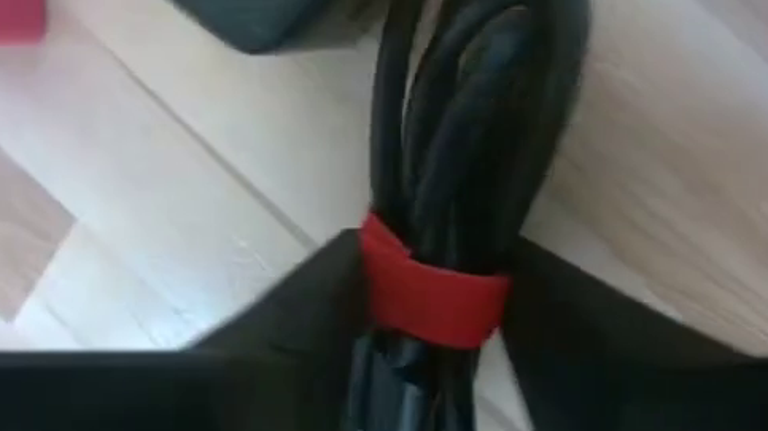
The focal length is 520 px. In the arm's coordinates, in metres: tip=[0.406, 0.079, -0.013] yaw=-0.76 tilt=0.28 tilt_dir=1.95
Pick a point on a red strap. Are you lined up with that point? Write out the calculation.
Red strap: pixel (438, 304)
Spot straight below the gripper: (429, 247)
Gap right in the picture ≈ 0.004 m
Gap up in the picture ≈ -0.002 m
Picture right, in the arm's axes = (cos(yaw), sin(yaw)) = (cos(-0.76), sin(-0.76)) = (0.725, -0.689)
Picture up, in the arm's axes = (-sin(yaw), cos(yaw)) = (0.689, 0.725)
Move = gap right × picture right + gap up × picture up = 0.004 × (0.725, -0.689) + (-0.002) × (0.689, 0.725) = (0.002, -0.004) m
Target = tip + move = (0.406, 0.079) + (0.002, -0.004) = (0.408, 0.075) m
Length of the move = √(0.002² + (-0.004)²) = 0.004 m
Lined up (within 0.02 m)? 0.004 < 0.02, so yes
